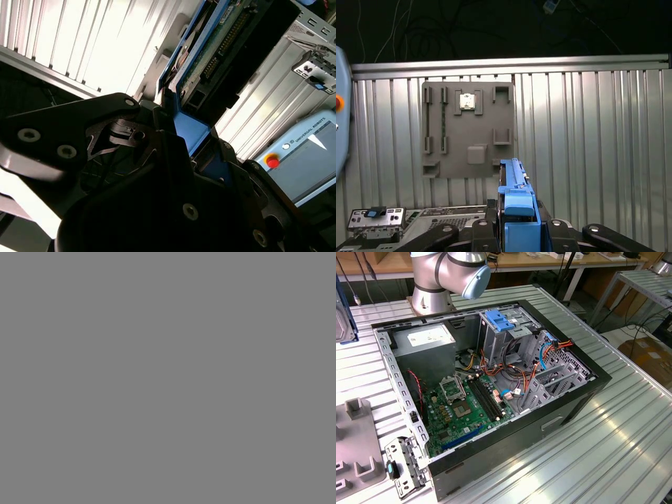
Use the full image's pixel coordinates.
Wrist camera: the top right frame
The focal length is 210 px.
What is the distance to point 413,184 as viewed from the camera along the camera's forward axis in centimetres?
47.9

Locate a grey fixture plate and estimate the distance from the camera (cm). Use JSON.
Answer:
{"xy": [467, 134], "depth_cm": 47.4}

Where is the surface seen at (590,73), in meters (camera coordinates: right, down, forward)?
(0.205, -0.133, 0.494)

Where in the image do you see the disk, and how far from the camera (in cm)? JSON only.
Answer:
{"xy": [513, 181], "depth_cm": 16.3}

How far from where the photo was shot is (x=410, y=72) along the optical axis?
1.556ft

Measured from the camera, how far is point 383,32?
1293 mm

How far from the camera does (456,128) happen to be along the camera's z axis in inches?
18.57

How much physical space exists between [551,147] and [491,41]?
1.035 meters

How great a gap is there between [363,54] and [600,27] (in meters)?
1.535

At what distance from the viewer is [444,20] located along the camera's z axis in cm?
129.7

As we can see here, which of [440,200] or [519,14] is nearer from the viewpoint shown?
[440,200]

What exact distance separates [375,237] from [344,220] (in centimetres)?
19.5

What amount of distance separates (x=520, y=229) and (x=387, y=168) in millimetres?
458

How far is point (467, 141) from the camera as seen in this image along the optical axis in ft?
1.556

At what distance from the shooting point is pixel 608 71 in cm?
49.6

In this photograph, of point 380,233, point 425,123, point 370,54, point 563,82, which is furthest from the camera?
point 370,54

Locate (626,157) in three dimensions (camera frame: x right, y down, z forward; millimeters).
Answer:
(298, 69, 501)

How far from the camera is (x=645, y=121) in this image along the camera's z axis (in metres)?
0.502

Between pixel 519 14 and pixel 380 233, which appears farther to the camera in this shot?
pixel 519 14
